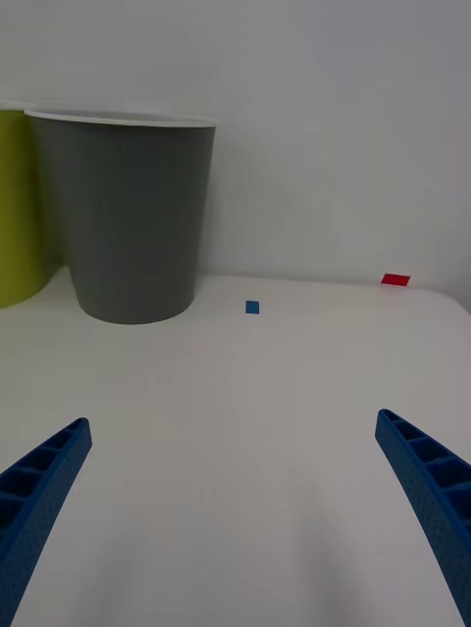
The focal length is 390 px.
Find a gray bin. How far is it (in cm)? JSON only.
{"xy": [128, 212], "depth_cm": 39.6}
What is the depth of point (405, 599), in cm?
23.1
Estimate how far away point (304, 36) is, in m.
0.47
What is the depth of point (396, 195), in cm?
57.0
